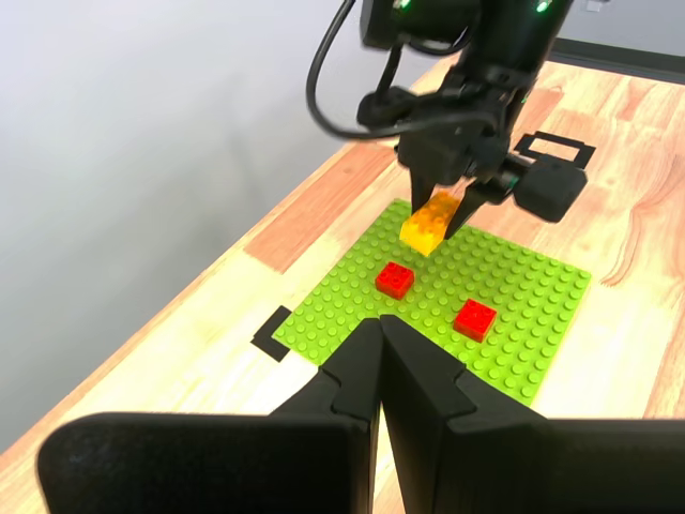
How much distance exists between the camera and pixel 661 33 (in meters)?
2.231

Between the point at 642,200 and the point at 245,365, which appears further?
the point at 642,200

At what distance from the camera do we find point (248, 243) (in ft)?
1.859

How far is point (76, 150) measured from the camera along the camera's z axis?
85.6cm

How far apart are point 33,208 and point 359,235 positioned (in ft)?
2.307

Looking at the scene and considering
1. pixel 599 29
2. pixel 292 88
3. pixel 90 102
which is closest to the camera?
pixel 90 102

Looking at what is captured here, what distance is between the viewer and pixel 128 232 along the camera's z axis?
1.028m

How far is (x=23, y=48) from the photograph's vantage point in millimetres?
723

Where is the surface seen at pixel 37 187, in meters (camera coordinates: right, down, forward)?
(-0.599, -0.135, 0.827)

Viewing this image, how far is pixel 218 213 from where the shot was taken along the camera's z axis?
48.57 inches

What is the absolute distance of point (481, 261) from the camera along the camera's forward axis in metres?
0.494

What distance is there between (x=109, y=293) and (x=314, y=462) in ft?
3.831

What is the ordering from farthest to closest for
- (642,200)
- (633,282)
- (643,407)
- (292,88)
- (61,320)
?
1. (292,88)
2. (61,320)
3. (642,200)
4. (633,282)
5. (643,407)

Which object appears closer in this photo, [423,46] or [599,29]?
[423,46]

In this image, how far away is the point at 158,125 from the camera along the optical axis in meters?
0.978

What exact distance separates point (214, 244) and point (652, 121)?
1.073 m

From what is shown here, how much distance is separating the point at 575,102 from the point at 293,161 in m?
0.901

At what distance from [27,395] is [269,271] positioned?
0.847 metres

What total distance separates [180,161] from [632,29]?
2.567 meters

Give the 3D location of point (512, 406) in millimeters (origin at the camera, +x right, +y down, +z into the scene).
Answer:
(25, 22, 61)

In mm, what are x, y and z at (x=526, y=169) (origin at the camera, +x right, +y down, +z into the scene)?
(140, -65, 315)

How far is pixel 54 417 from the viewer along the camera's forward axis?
44.1 cm

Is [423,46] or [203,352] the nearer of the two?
[423,46]
